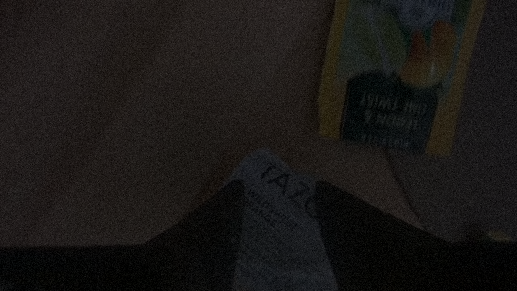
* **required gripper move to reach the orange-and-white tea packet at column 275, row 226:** 0.3 centimetres to the left, then 0.8 centimetres down, then 1.2 centimetres back
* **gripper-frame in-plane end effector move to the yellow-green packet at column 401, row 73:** 4.0 centimetres to the right, then 4.8 centimetres up
